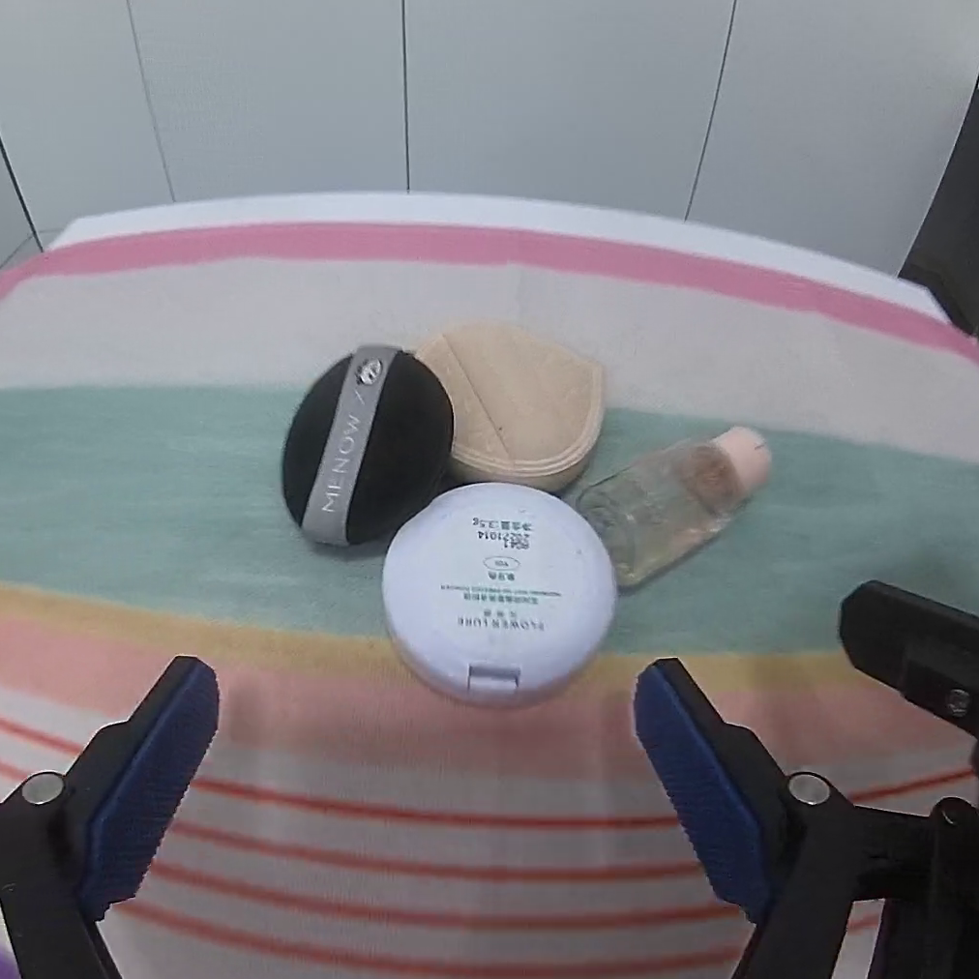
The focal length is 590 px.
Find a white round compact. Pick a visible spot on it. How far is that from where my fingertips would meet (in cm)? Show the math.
Where the fingertips would meet: at (423, 661), depth ~ 13.1 cm
White round compact: at (496, 583), depth ~ 13.6 cm
Forward = object depth - fingertip depth = 13.6 - 13.1 = 0.5 cm
Right of the fingertips ~ 1.7 cm
Down from the fingertips ~ -1.7 cm
Distance = sqrt(forward**2 + right**2 + down**2) = sqrt(0.5**2 + 1.7**2 + (-1.7)**2) = 2.5 cm
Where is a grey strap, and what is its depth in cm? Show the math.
Location: (368, 365)
Opposite edges: (322, 541), (376, 346)
Size in pixels = sqrt((376 - 322)**2 + (541 - 346)**2) = 202 px
True size ~ 5.5 cm
Distance = focal length * true size / size in pixels = 590 * 5.5 / 202 = 16.1 cm
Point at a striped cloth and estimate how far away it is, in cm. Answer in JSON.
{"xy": [400, 898], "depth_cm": 11.0}
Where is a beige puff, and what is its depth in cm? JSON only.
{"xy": [523, 395], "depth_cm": 16.7}
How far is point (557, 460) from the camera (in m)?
0.156
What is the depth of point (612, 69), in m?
0.655
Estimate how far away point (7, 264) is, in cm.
100.4
